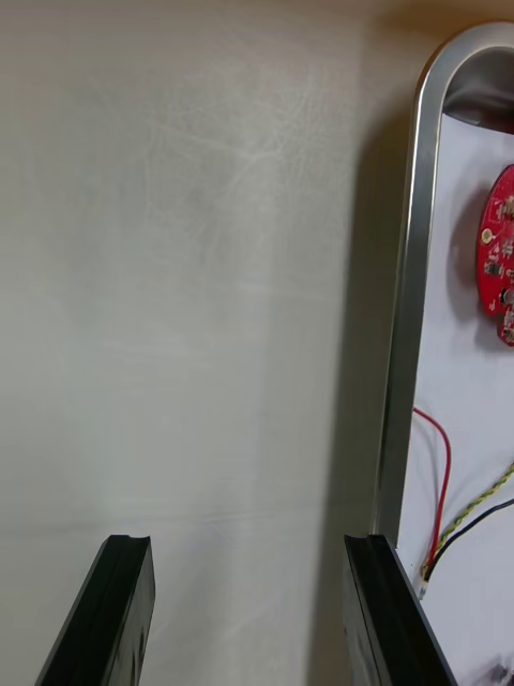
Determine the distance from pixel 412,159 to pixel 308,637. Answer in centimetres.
21.3 cm.
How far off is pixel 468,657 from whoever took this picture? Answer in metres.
0.230 m.
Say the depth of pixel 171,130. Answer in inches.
6.1 in.
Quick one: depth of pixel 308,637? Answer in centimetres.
19.9 cm.
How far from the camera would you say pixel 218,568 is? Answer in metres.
0.182 m.
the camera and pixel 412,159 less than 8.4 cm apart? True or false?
False.
